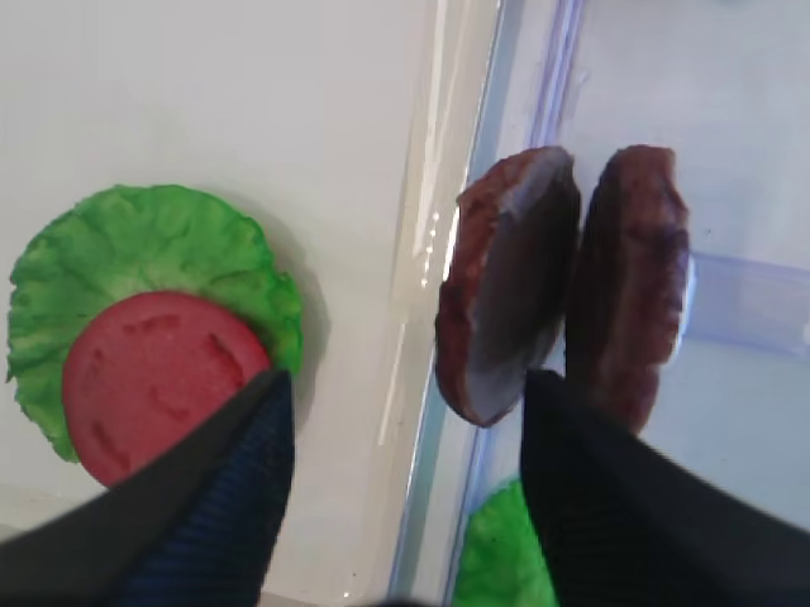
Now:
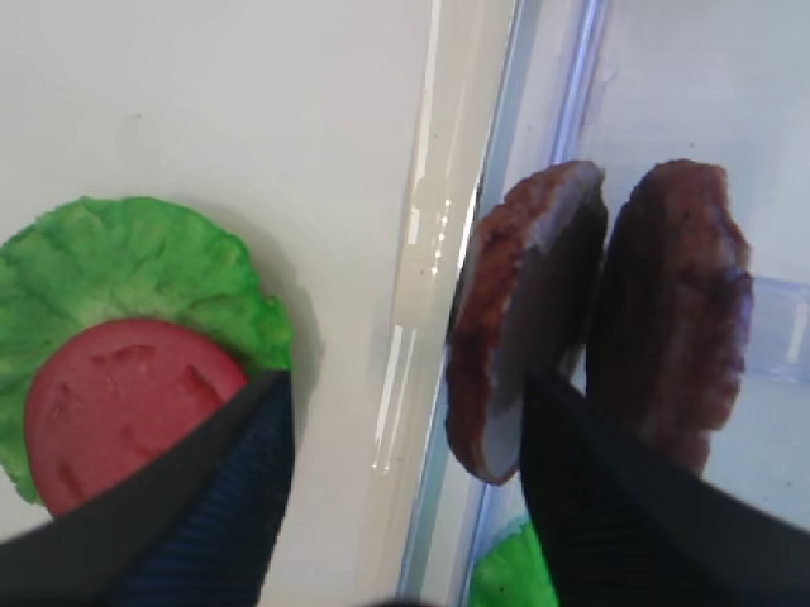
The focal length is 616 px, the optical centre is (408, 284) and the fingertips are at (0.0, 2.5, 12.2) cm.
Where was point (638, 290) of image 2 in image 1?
[602, 256]
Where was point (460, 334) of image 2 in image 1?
[446, 289]
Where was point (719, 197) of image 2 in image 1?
[665, 171]
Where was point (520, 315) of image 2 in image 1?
[498, 272]
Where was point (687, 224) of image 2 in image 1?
[636, 192]
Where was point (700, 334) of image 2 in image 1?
[646, 281]
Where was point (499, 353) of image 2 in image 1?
[479, 301]
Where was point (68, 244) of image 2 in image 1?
[103, 227]
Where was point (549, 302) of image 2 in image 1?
[526, 268]
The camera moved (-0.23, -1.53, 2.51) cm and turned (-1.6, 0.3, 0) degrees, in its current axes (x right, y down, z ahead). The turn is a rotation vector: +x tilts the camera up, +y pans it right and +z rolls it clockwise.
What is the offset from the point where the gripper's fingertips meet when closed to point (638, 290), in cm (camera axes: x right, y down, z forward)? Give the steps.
In image 1: (602, 256)
Lens distortion: small
Corrected for the turn = (602, 256) rotated by (1.6, -0.3, 0) degrees = (599, 239)
Shift in y = 239 - 290 = -51 px
Pixels from centre = 239 - 284 = -45 px
Depth = (focal length × move down - pixels from centre × move ahead) / shift = (616 × (-1.53) - (-45) × 2.51) / (-51) = (-942.48 - (-112.95)) / (-51) = -829.53 / (-51) = 16.3 cm
Right of the camera = (x - centre x) × depth / focal length = (638 - 408) × 16.3 / 616 = 6.1 cm
Down from the camera = (y - centre y) × depth / focal length = (290 - 284) × 16.3 / 616 = 0.2 cm
From the fingertips = (right, down, depth) - fingertips = (6.1, 0.2, 16.3) - (0.0, 2.5, 12.2) = (6.1, -2.3, 4.1) cm
Between the fingers? no
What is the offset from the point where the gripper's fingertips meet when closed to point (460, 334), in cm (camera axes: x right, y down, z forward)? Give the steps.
In image 1: (446, 289)
Lens distortion: small
Corrected for the turn = (446, 289) rotated by (1.6, -0.3, 0) degrees = (443, 272)
Shift in y = 272 - 334 = -62 px
Pixels from centre = 272 - 284 = -12 px
Depth = (focal length × move down - pixels from centre × move ahead) / shift = (616 × (-1.53) - (-12) × 2.51) / (-62) = (-942.48 - (-30.12)) / (-62) = -912.36 / (-62) = 14.7 cm
Right of the camera = (x - centre x) × depth / focal length = (460 - 408) × 14.7 / 616 = 1.2 cm
Down from the camera = (y - centre y) × depth / focal length = (334 - 284) × 14.7 / 616 = 1.2 cm
From the fingertips = (right, down, depth) - fingertips = (1.2, 1.2, 14.7) - (0.0, 2.5, 12.2) = (1.2, -1.3, 2.5) cm
Between the fingers? no
